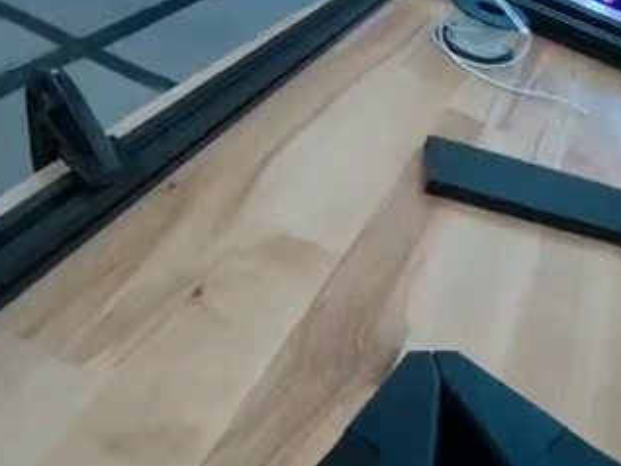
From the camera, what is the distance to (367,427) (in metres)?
0.07

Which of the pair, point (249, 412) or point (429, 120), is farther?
point (429, 120)

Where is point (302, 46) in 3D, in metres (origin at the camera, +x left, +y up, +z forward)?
(0.004, 0.125, 0.437)

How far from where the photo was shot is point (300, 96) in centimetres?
40.6

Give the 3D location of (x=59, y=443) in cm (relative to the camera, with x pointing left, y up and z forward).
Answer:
(8.0, -6.8, 21.0)

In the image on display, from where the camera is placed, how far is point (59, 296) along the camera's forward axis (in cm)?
25.6

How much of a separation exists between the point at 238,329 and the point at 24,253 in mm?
85

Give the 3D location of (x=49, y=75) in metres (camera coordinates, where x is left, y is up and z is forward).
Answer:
(0.114, 0.069, 0.301)

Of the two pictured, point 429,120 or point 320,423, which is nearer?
point 320,423

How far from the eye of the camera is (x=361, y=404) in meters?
0.24

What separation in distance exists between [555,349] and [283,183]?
16.0 cm

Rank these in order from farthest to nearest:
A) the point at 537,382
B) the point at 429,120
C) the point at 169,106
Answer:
1. the point at 429,120
2. the point at 169,106
3. the point at 537,382

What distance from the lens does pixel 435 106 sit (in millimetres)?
434

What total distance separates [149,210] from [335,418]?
0.435ft

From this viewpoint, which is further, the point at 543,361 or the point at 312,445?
the point at 543,361

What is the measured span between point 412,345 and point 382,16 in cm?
33.9

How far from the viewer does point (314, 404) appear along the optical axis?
0.24 m

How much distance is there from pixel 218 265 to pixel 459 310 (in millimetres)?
112

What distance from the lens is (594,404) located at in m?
0.26

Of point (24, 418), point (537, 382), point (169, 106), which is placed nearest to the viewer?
point (24, 418)

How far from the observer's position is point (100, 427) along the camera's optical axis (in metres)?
0.22

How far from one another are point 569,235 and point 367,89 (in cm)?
16.6

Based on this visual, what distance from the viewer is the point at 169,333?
0.25 metres
